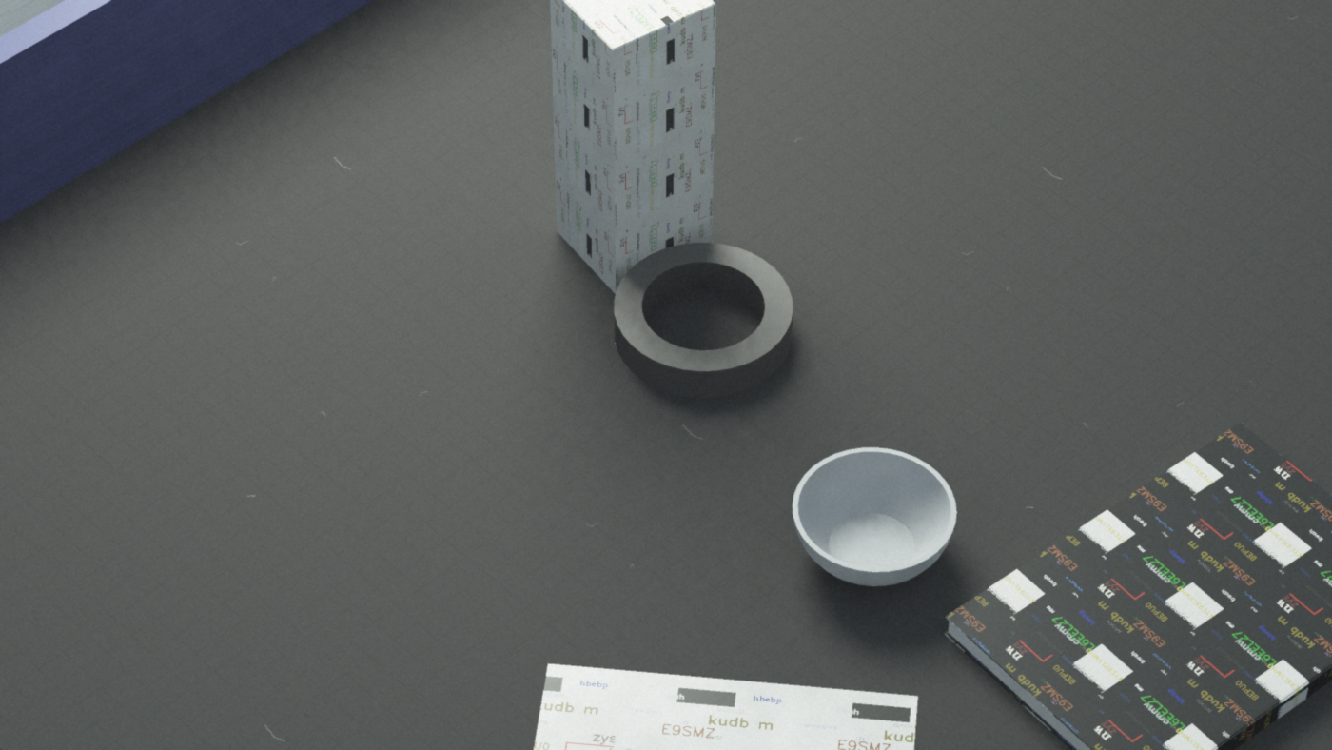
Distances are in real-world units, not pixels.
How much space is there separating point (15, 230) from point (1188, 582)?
2.547 feet

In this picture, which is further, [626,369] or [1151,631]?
[626,369]

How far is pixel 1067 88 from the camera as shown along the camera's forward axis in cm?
227.0

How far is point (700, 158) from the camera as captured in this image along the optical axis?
2.100m

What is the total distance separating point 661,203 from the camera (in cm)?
210.6

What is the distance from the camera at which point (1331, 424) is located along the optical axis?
81.33 inches

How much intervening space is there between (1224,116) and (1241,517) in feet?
1.191

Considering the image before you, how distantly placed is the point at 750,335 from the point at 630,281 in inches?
3.42

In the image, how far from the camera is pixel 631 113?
2.034 meters

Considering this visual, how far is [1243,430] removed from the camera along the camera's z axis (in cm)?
204.1

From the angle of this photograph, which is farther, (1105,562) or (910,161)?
(910,161)

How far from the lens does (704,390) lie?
6.805 ft

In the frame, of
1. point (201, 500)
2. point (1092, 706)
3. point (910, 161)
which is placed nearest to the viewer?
point (1092, 706)

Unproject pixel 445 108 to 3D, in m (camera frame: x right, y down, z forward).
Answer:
(-0.146, -0.176, 2.256)

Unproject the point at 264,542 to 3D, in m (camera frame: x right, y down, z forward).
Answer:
(-0.236, 0.098, 2.000)

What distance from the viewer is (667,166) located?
208.6cm

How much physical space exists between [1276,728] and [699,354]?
0.416 metres
